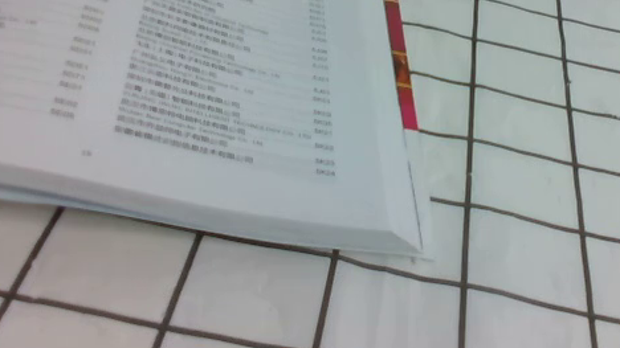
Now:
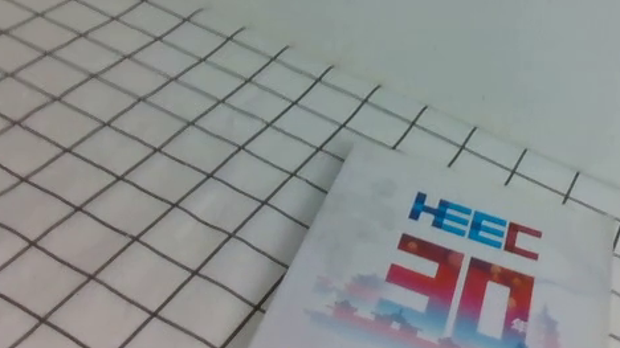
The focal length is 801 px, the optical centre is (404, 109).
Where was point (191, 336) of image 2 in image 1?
out of view
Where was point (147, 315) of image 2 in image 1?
out of view
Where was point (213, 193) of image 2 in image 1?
out of view
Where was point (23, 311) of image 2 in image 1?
out of view
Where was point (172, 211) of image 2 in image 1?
out of view
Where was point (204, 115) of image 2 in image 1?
out of view
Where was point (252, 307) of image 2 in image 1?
out of view
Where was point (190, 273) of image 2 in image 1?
out of view
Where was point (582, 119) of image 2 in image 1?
out of view
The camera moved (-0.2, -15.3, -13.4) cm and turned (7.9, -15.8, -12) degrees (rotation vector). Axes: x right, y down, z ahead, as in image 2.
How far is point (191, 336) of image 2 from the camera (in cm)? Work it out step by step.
Same point in image 1: out of view, so can't triangulate
Depth ~ 49.2 cm
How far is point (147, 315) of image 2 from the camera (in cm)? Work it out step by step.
Same point in image 1: out of view, so can't triangulate
Depth ~ 49.9 cm
